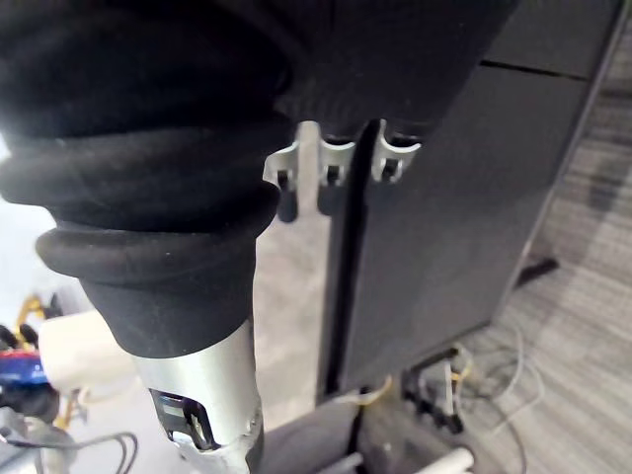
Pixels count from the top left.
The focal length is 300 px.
Input: What distance separates pixel (392, 73) from the camera in inches?
Output: 2.4
Input: What's the distance from my viewpoint to pixel (398, 202) in inches?
Output: 11.5
Input: What's the camera's distance to pixel (526, 366) in inches?
Output: 29.1
Input: what is distance of pixel (576, 328) to the camera
Answer in inches.
Output: 24.7
Input: Estimate the camera's range to pixel (552, 381). Answer in inches.
Output: 27.2
Input: I want to know how far pixel (601, 307) is from the camera. Answer in inches.
Output: 22.8
Input: Please estimate how far pixel (601, 307) lies from pixel (552, 381). Answer in inches.
Output: 8.7
Input: Quick one: depth of pixel (212, 305) in inches?
Output: 2.4
